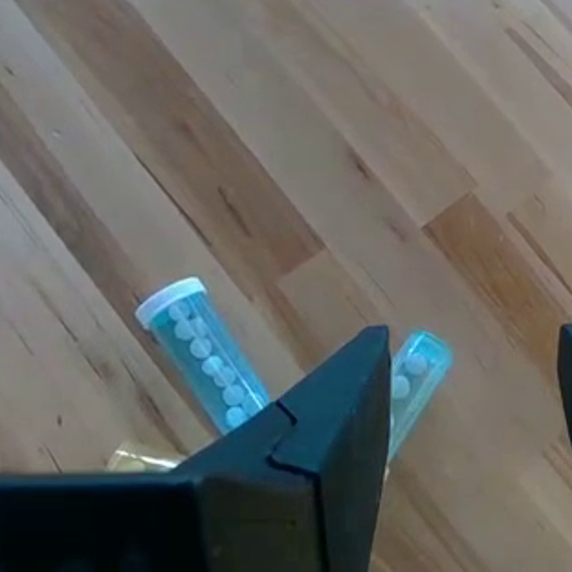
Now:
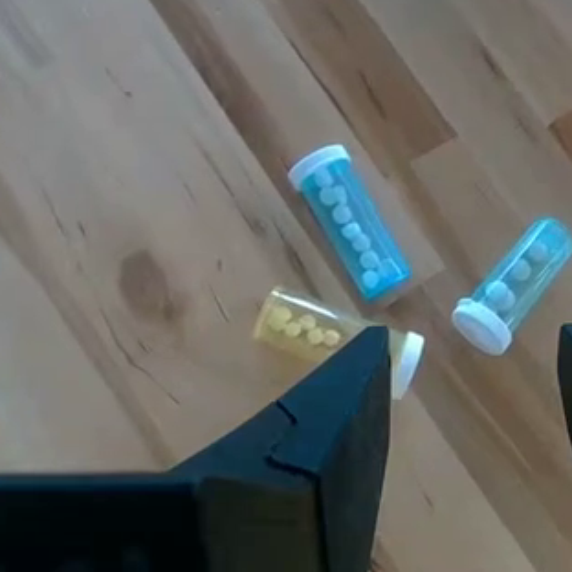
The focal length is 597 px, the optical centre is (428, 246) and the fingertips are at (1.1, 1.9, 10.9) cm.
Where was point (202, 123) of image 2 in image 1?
[38, 258]
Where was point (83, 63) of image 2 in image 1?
out of view
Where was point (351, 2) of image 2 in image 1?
[208, 114]
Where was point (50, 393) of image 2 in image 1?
out of view
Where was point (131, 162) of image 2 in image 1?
out of view
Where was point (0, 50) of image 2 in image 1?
out of view
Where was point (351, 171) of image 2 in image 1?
[208, 303]
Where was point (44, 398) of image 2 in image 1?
out of view
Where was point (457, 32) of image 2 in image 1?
[323, 136]
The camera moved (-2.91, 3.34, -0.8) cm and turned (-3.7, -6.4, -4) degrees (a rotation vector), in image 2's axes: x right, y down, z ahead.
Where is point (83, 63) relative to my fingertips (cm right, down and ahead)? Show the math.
Match in image 1: out of view, so can't triangulate
Estimated depth ~ 25.2 cm
Right of the camera ~ -14.8 cm
Down from the camera ~ -7.8 cm
From the fingertips = (right, down, depth) - fingertips = (-14.8, -7.8, 25.2) - (1.1, 1.9, 10.9) = (-15.9, -9.7, 14.3) cm
Is that point where the fingertips would close? no
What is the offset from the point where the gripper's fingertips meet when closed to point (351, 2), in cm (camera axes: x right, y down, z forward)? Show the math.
Match in image 1: (208, 114)
Lens distortion: small
Corrected for the turn = (208, 114) rotated by (3.7, 6.4, 4) degrees = (289, 65)
Parallax in y = 65 - 2 = 63 px
Pixels from centre = 65 - 246 = -181 px
Depth = (focal length * move down - pixels from centre * move ahead) / parallax = (597 * 3.34 - (-181) * (-0.8)) / 63 = (1993.98 - 144.8) / 63 = 1849.18 / 63 = 29.4 cm
Right of the camera = (x - centre x) * depth / focal length = (351 - 428) * 29.4 / 597 = -3.8 cm
Down from the camera = (y - centre y) * depth / focal length = (2 - 246) * 29.4 / 597 = -12.0 cm
From the fingertips = (right, down, depth) - fingertips = (-3.8, -12.0, 29.4) - (1.1, 1.9, 10.9) = (-4.9, -13.9, 18.5) cm
Is that point where the fingertips would close? no
